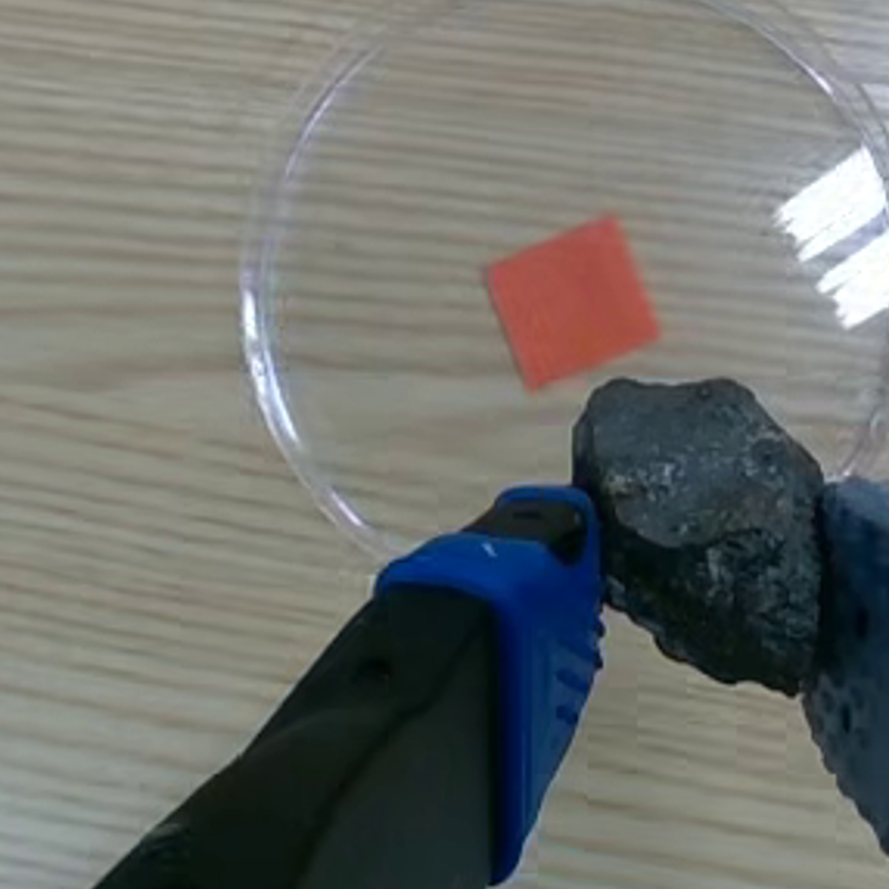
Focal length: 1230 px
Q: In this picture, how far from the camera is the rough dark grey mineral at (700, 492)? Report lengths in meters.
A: approximately 0.141 m
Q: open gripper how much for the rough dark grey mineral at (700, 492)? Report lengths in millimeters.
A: approximately 24 mm
